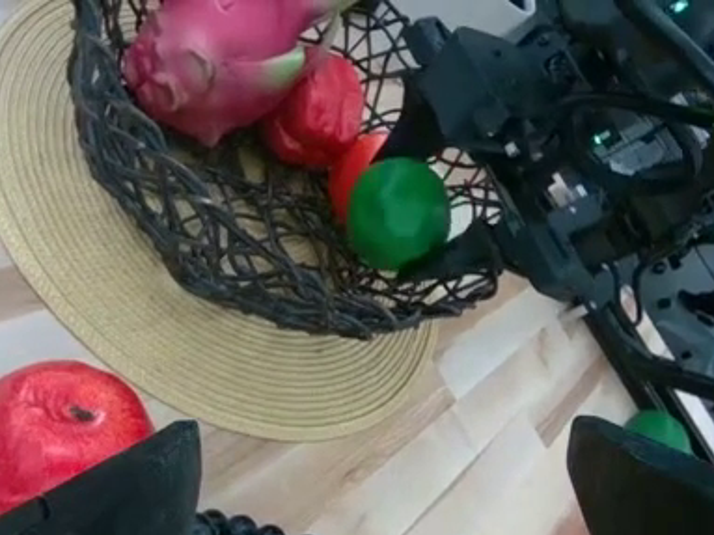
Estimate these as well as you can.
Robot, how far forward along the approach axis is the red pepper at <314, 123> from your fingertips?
Still 13.6 inches.
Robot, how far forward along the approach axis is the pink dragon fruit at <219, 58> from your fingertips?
Still 11.3 inches.
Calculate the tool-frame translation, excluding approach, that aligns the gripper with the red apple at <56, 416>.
Go 4.4 inches left and 1.8 inches down.
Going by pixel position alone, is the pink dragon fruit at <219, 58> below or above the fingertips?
In the image, the pink dragon fruit at <219, 58> is above the fingertips.
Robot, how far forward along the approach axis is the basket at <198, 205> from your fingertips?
Still 7.0 inches.
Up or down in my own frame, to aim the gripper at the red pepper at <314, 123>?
The gripper should go up.
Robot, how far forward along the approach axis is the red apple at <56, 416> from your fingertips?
Still 4.1 inches.
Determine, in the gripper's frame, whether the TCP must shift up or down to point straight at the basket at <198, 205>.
Move up.
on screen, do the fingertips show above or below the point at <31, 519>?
In the picture, the fingertips are above the point at <31, 519>.
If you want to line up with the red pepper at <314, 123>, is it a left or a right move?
I'm going with left.
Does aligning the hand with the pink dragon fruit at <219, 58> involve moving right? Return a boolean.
False
